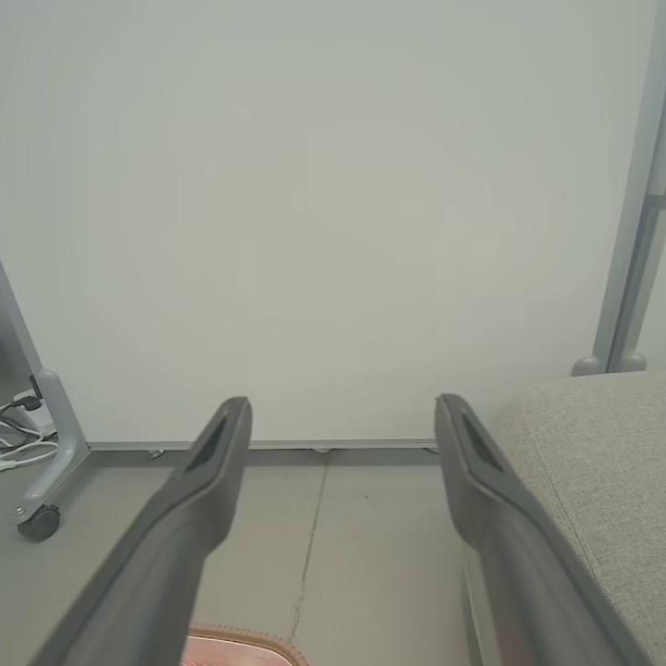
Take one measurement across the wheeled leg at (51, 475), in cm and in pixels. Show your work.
Real size ≈ 26.2 cm
Endpoints: (40, 540), (66, 394)
Size in pixels = sqrt((66 - 40)^2 + (540 - 394)^2) = 148 px
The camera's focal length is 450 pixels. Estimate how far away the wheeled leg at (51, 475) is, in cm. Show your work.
Distance = focal length * real size / size in pixels = 450 * 26.2 / 148 = 79.7 cm
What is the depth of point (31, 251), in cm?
71.9
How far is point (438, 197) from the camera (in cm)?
64.6
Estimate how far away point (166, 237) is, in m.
0.70
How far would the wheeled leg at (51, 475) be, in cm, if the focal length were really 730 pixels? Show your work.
Distance = focal length * real size / size in pixels = 730 * 26.2 / 148 = 129.2 cm
